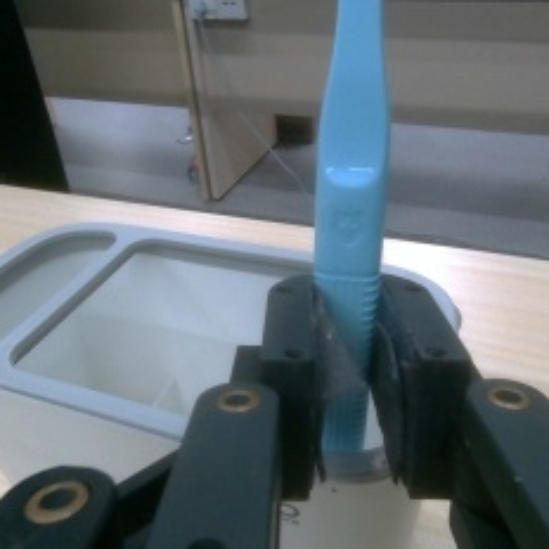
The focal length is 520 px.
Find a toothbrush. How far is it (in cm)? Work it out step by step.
Position in the image: (351, 162)
Opposite edges: (314, 224), (381, 226)
Apparent span = √((381 − 314)² + (226 − 224)²) = 67 px
Real span ≈ 1.2 cm
Distance = focal length × real span / apparent span = 520 × 1.2 / 67 = 9.3 cm
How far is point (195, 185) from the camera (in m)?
1.900
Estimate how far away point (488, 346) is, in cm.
29.1
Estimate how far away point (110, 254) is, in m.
0.177
